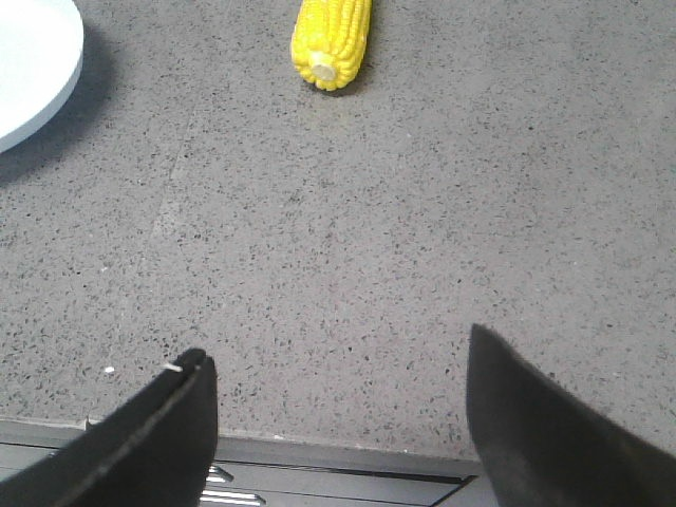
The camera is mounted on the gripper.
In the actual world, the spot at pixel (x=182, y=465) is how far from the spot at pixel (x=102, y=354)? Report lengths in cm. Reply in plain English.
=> Straight-line distance, the spot at pixel (x=182, y=465) to the spot at pixel (x=102, y=354): 21.1cm.
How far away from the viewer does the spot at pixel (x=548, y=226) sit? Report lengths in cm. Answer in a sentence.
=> The depth of the spot at pixel (x=548, y=226) is 31.6cm.
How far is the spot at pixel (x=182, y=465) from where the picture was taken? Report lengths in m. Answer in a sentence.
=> The camera sees the spot at pixel (x=182, y=465) at a depth of 0.094m.
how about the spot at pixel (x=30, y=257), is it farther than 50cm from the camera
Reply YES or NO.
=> NO
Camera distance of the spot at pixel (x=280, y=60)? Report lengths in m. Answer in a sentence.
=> From where the picture was taken, the spot at pixel (x=280, y=60) is about 0.403m away.
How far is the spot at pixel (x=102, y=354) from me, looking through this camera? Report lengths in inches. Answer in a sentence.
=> The spot at pixel (x=102, y=354) sits 11.0in from the camera.
